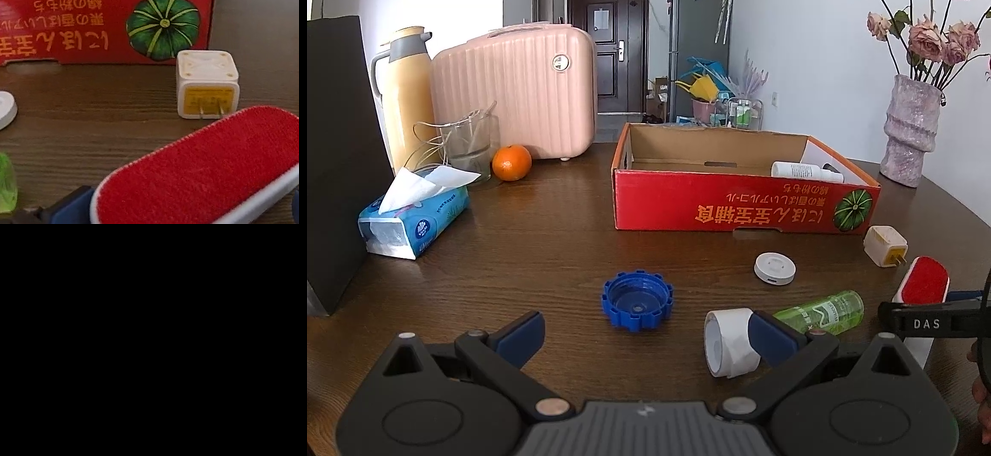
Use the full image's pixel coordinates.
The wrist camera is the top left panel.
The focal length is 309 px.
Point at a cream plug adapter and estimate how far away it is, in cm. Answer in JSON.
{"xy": [205, 83], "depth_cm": 19.5}
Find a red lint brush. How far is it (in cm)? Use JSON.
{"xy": [202, 176], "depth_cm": 12.8}
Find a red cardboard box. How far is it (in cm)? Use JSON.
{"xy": [62, 33], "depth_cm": 23.6}
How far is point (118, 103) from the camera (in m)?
0.223
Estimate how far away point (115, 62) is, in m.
0.259
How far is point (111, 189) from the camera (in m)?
0.119
